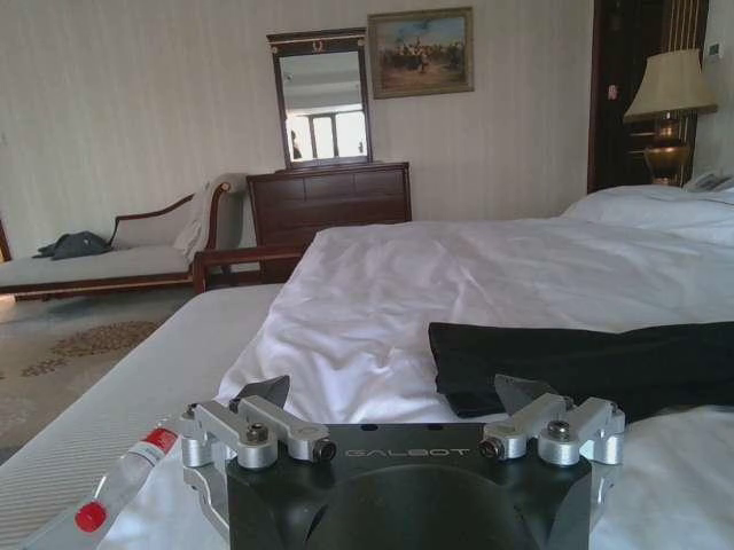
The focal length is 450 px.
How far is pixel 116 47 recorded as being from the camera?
340.8cm

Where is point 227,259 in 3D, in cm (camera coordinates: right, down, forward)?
(-57.1, -8.9, 182.1)

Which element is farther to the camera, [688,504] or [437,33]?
[437,33]

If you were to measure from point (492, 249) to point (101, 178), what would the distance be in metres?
3.542

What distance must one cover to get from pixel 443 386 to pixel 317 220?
9.595 feet

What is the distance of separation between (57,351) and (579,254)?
2765 mm

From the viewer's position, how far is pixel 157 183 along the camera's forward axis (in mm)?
3653

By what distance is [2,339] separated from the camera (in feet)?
9.276

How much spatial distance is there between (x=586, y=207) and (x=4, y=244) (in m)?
4.320

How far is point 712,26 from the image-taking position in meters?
2.418

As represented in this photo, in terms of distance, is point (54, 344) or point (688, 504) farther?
point (54, 344)

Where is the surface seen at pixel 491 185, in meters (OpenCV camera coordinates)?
(1.019, -0.810, 3.790)

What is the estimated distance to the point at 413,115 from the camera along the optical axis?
11.918 feet

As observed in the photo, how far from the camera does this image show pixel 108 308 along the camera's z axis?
3300mm

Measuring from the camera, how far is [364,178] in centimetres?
326.4

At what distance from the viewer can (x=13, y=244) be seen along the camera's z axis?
3.701 m

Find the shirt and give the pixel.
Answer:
(596, 361)

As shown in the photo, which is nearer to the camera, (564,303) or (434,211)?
(564,303)
